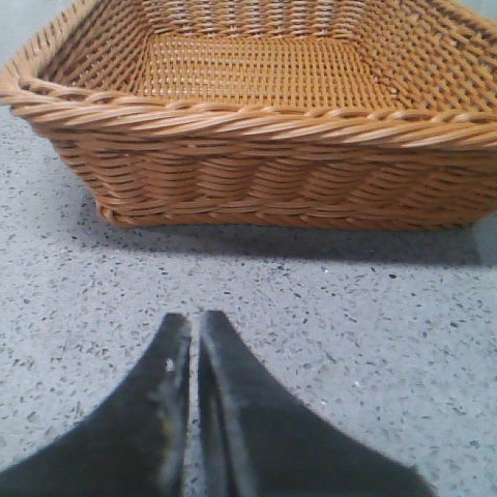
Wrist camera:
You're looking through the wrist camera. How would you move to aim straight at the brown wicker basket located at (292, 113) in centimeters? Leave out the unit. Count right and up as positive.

(3.6, 4.7)

